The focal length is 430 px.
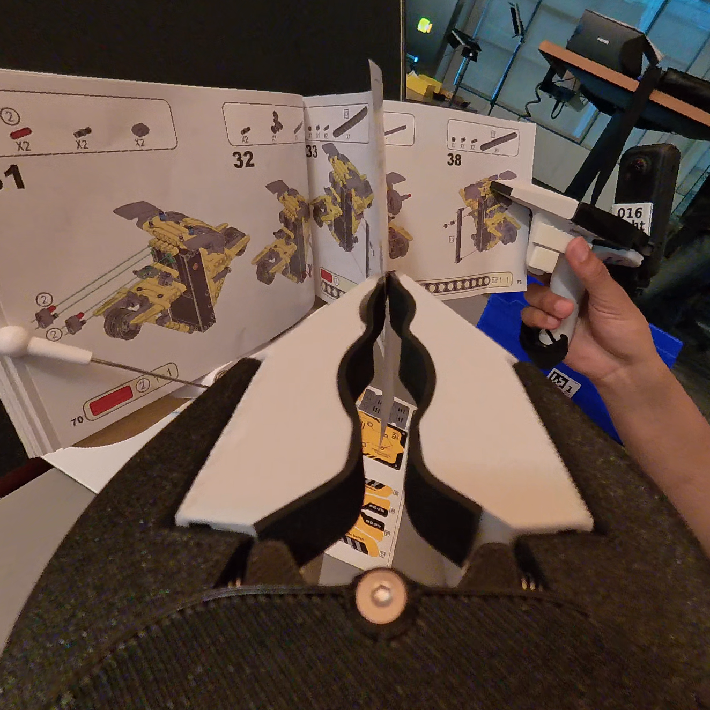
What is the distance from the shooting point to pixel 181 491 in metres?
0.073

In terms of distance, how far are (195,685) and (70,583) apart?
25 millimetres

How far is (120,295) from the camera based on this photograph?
17.9cm

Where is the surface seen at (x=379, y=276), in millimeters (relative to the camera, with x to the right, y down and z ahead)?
(8, -25, 129)

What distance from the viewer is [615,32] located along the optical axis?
4.151ft

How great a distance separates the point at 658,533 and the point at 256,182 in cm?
21.5

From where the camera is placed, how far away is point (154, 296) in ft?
0.624

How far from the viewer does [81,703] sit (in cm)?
4.9

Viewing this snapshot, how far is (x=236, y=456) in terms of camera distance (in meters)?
0.078

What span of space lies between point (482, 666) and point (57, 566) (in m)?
0.057

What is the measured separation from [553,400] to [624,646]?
0.044 metres

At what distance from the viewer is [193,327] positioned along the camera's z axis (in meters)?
0.210

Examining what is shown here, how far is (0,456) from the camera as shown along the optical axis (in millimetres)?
160

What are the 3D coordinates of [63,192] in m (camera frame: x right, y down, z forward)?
(-0.099, -0.057, 0.152)

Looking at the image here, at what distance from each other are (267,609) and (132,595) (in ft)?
0.064

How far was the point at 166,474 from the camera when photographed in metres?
0.075

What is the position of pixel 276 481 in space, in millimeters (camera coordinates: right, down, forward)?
(-12, 20, 73)
